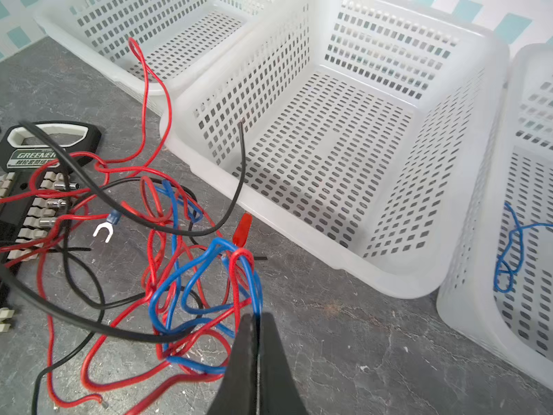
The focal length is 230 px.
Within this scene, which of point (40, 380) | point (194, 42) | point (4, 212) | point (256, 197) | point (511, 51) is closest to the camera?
point (256, 197)

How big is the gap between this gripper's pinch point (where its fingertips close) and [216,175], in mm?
126

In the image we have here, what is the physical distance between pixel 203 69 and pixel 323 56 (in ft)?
0.787

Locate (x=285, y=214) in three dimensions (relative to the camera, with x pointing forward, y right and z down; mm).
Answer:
(181, 6, 5)

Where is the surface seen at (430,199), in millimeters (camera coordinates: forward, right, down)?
(225, 139, -8)

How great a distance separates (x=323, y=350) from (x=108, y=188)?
0.310 m

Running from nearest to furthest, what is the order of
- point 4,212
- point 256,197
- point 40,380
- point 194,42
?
point 256,197 < point 40,380 < point 4,212 < point 194,42

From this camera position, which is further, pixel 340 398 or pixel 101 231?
pixel 101 231

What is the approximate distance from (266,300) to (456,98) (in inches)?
13.33

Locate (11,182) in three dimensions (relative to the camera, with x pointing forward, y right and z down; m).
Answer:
(0.269, -0.339, -0.030)

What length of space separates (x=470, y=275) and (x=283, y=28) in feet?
1.045

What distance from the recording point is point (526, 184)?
33.0cm

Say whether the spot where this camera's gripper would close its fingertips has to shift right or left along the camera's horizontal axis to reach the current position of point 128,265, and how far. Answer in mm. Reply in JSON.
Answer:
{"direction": "left", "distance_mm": 161}

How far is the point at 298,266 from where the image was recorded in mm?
271

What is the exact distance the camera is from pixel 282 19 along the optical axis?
29.0 cm

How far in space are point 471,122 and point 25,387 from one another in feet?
1.608

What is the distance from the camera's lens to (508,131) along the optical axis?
0.226 meters

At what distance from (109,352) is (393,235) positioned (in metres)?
0.299

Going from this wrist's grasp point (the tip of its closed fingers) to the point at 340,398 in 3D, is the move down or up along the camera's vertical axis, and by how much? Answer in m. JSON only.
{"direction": "down", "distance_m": 0.116}

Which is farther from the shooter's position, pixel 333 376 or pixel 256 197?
pixel 333 376

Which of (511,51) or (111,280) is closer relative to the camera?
(111,280)

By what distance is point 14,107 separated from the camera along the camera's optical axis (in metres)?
0.336

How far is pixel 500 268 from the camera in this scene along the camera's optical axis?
28.3cm

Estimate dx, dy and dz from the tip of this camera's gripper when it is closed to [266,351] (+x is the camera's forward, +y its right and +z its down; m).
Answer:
(-0.020, 0.006, -0.004)

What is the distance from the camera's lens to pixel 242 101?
287 millimetres

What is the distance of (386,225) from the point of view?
0.262 metres

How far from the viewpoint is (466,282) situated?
177 mm
